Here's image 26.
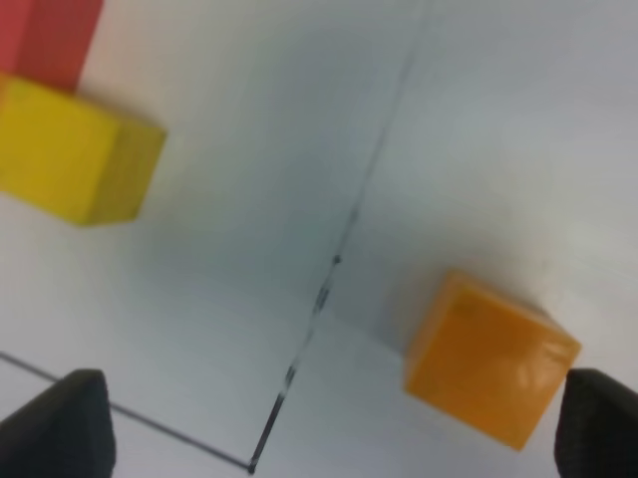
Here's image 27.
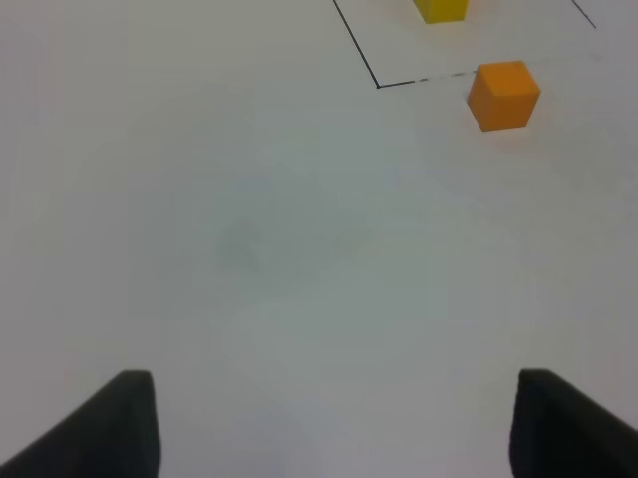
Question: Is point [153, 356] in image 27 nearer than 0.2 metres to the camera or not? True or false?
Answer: False

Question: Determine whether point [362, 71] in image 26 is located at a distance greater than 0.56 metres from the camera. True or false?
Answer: False

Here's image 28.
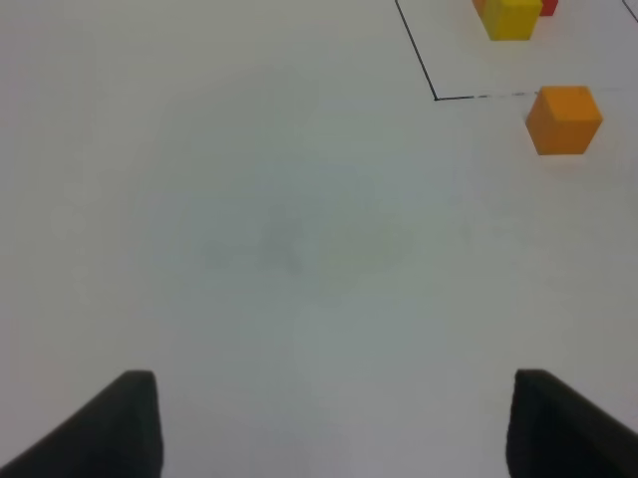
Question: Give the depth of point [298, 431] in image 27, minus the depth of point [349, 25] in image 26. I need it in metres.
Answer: 0.129 metres

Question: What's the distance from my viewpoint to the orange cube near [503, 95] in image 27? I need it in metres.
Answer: Roughly 0.486 metres

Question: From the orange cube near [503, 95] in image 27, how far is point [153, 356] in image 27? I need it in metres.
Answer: Roughly 0.331 metres

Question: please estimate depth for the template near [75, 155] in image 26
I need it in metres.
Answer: Roughly 0.216 metres

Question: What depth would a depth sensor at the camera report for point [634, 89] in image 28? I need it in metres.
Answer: Roughly 0.563 metres

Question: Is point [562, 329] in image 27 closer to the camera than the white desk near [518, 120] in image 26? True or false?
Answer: False

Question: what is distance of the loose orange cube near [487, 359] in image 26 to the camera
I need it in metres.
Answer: Roughly 0.197 metres

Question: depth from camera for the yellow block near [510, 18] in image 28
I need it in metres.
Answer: Roughly 0.583 metres

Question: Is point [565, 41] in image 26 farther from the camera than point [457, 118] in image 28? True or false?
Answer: False

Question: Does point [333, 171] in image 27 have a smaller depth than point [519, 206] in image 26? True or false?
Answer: False

